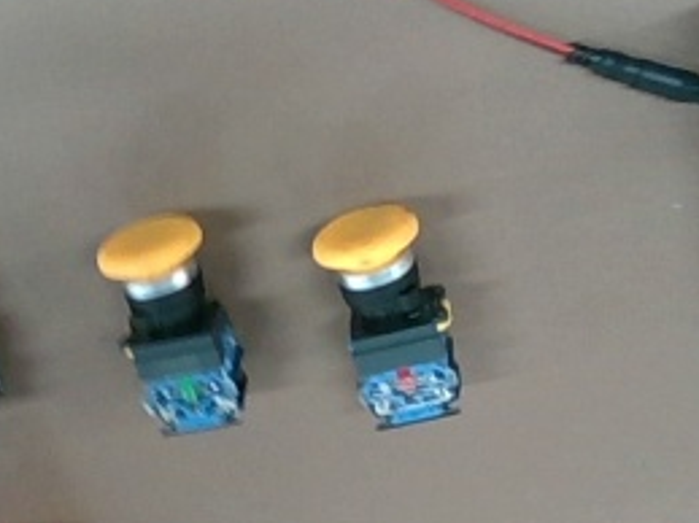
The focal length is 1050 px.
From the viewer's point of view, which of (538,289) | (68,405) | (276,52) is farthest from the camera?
(68,405)

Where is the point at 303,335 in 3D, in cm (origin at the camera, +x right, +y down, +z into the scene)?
(-1.8, 2.9, 41.1)

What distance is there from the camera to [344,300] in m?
0.378

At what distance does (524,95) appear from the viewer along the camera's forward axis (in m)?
0.370

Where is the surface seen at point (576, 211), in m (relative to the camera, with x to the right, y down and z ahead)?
(0.082, -0.018, 0.387)

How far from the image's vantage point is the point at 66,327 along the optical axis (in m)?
0.413

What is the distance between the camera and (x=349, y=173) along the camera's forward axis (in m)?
0.384

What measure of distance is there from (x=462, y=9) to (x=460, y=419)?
0.536 ft

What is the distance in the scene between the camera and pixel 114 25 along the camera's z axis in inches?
14.25

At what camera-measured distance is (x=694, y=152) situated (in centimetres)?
37.7

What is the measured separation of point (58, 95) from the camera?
0.373 metres

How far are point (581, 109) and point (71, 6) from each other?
0.599 ft

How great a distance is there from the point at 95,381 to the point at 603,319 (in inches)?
7.95

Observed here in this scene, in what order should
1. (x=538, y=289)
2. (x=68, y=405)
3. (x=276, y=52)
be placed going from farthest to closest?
(x=68, y=405) > (x=538, y=289) > (x=276, y=52)

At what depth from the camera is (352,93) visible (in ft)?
1.217

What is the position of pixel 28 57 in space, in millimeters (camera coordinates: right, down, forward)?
(-116, -73, 368)

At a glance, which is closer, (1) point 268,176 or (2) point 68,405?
(1) point 268,176

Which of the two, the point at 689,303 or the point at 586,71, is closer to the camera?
the point at 586,71

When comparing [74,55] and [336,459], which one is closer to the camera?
[74,55]

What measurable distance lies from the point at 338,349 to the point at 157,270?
3.33 inches

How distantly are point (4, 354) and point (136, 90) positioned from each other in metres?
0.127

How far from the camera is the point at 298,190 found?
0.387 metres

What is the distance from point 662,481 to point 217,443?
0.595ft
